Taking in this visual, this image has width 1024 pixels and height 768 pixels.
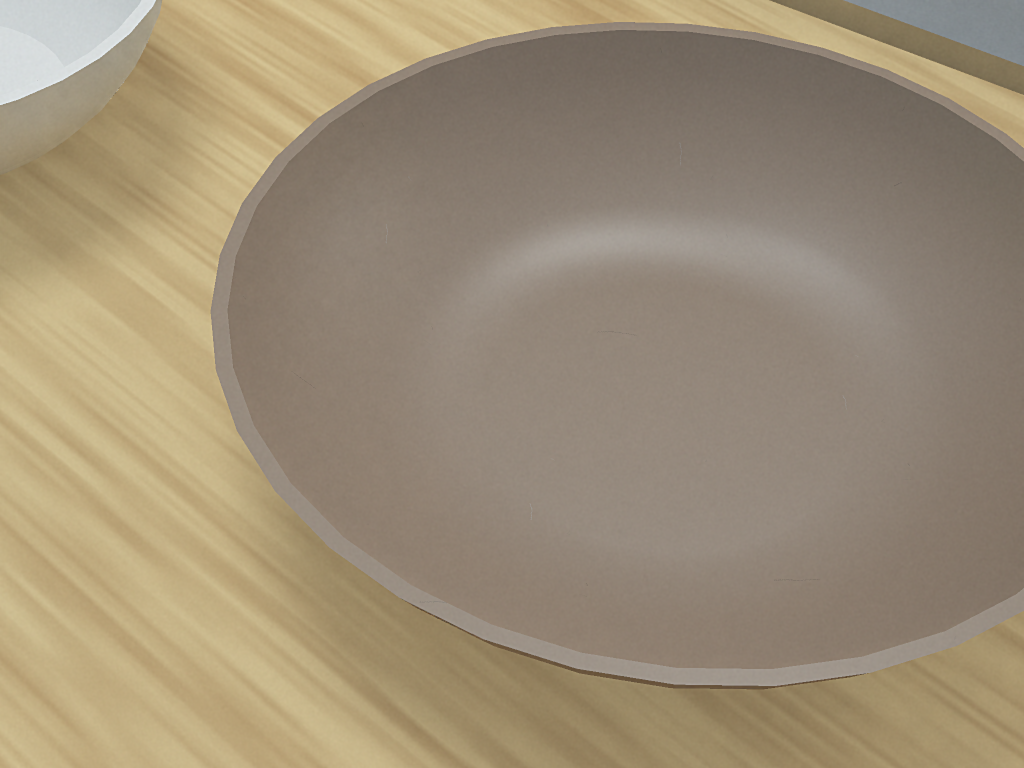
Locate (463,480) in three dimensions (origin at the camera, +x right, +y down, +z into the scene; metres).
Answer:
(-0.009, 0.018, 0.323)

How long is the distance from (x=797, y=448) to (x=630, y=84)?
9.4 centimetres

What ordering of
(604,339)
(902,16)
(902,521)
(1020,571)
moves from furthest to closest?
(902,16) > (604,339) > (902,521) > (1020,571)

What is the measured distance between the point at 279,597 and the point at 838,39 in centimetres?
21.7

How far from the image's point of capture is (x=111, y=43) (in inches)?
13.93

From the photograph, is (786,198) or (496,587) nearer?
(496,587)

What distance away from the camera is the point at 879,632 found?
0.930 ft

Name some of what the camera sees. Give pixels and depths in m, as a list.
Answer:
- bowl (647, 352): 0.348 m

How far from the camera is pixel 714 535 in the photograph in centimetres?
31.6

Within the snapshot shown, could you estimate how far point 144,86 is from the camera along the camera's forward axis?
1.345ft

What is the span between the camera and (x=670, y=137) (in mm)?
375

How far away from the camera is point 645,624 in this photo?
29.6cm

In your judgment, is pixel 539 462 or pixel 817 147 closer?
pixel 539 462

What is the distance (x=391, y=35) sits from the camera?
42.8 centimetres

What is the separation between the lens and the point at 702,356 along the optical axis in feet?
1.141

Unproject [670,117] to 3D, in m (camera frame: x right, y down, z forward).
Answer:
(0.035, -0.058, 0.375)

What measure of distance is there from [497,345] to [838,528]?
0.078m

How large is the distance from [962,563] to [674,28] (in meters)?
0.138
